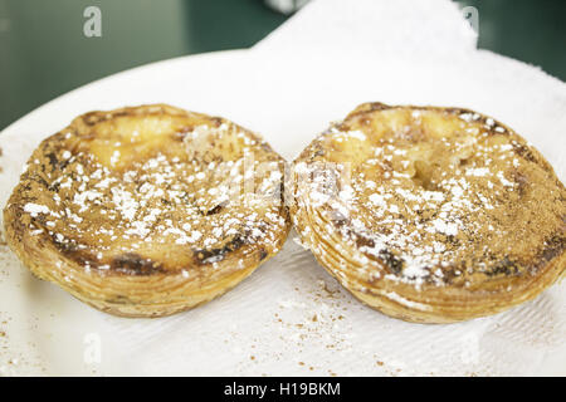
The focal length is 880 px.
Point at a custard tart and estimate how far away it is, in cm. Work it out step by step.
Location: (147, 210)
Edge pixels: (4, 220), (281, 197)
Size in pixels = sqrt((281 - 4)^2 + (220 - 197)^2) = 278 px
True size ≈ 7.7 cm
Depth = focal length * true size / size in pixels = 880 * 7.7 / 278 = 24.4 cm
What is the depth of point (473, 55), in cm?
32.4
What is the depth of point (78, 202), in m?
0.25
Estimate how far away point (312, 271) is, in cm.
25.7
